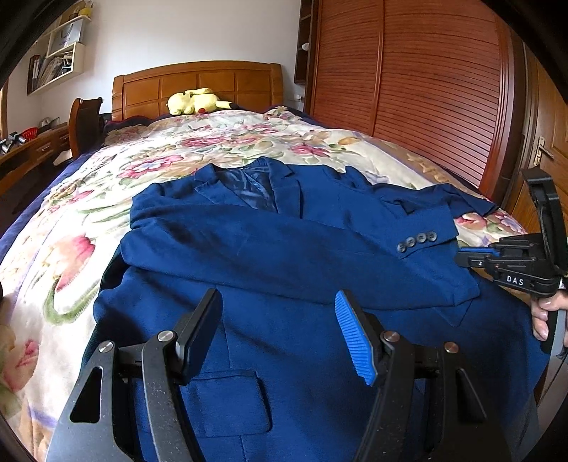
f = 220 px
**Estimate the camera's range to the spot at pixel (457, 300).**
6.8 inches

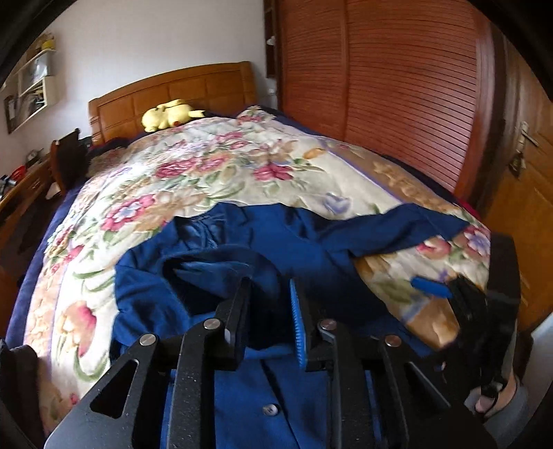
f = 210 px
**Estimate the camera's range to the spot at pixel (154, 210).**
21.5 inches

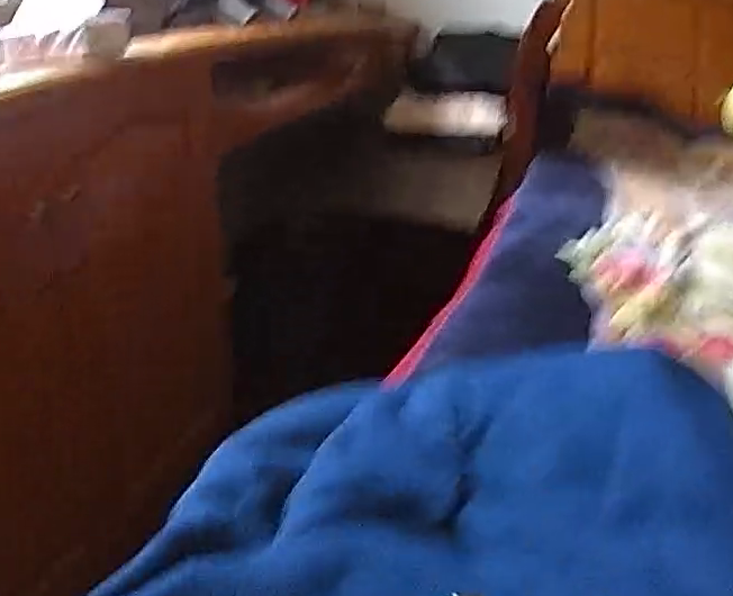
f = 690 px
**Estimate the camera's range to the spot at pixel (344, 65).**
56.6 inches

